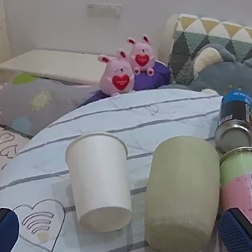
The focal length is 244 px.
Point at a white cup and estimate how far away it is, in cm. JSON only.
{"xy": [99, 184], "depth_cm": 22.4}
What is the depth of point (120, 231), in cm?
23.9
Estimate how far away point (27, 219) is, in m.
0.246
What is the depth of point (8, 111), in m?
1.148
